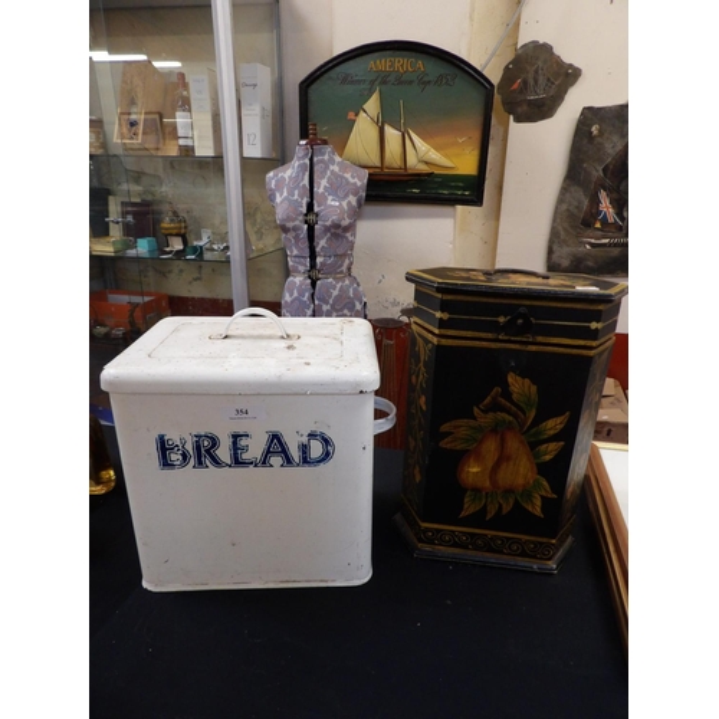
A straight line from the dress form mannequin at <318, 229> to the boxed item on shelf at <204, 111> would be 0.62 meters long.
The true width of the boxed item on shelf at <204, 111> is 0.09 meters.
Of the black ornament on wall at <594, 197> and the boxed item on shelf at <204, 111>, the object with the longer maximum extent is the black ornament on wall.
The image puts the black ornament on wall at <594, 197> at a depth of 2.32 meters.
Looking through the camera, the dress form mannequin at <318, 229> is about 2.05 meters away.
